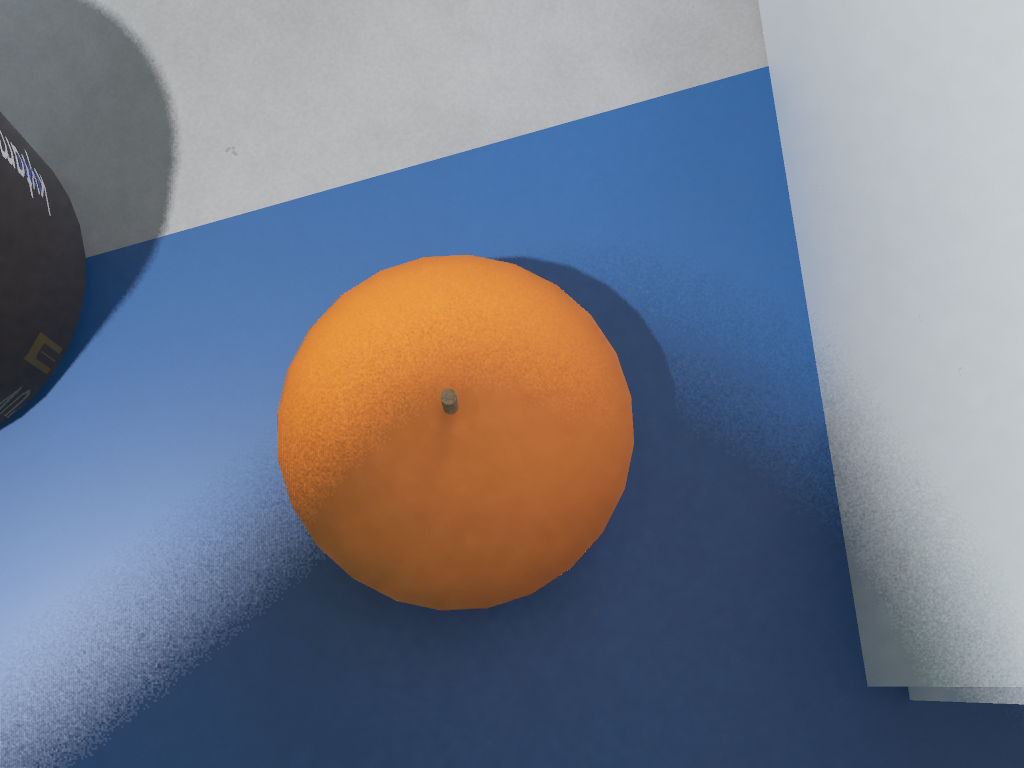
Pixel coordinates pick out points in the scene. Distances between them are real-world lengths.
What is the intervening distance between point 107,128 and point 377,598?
0.107m

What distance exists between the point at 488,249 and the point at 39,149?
0.091m

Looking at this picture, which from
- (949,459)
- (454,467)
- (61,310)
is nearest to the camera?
(949,459)

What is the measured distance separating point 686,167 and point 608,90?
0.022 meters

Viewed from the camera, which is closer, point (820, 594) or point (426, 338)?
point (426, 338)

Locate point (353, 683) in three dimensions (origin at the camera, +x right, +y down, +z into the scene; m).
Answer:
(-0.030, 0.056, 0.334)

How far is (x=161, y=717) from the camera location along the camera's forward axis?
0.333m

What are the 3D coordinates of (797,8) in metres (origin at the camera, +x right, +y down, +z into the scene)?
(0.051, -0.067, 0.320)

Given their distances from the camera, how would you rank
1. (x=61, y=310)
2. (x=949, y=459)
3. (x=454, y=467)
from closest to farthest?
(x=949, y=459) < (x=454, y=467) < (x=61, y=310)

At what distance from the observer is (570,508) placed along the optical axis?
29.2 cm

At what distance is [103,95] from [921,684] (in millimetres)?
193

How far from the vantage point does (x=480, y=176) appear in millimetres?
350

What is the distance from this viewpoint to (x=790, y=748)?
332 millimetres

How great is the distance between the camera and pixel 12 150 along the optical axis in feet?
0.973

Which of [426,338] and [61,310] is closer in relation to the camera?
[426,338]

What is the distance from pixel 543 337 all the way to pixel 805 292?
7.6 centimetres

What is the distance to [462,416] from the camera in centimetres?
28.4

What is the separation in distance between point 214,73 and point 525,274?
3.55 inches

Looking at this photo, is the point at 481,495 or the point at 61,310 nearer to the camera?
the point at 481,495

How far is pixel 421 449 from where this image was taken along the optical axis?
0.284 meters

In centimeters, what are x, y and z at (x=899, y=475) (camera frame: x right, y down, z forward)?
(6.2, 1.5, 28.7)

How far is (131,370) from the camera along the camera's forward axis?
1.127 feet

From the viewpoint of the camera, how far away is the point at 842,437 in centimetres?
32.8
